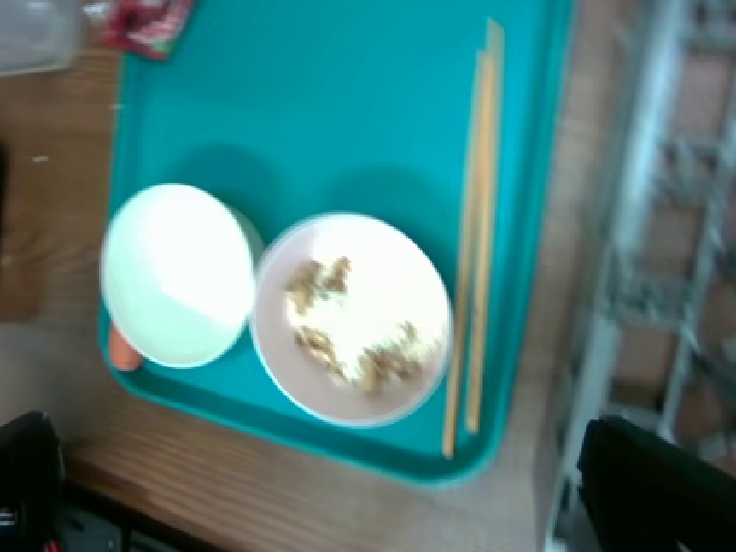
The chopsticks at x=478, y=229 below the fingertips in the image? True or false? false
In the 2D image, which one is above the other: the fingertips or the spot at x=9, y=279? the spot at x=9, y=279
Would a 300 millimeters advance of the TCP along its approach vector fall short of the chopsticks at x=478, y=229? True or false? false
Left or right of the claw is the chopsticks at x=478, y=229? right
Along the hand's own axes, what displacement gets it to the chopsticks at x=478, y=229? 91 millimeters right, 58 millimeters down, 229 millimeters forward
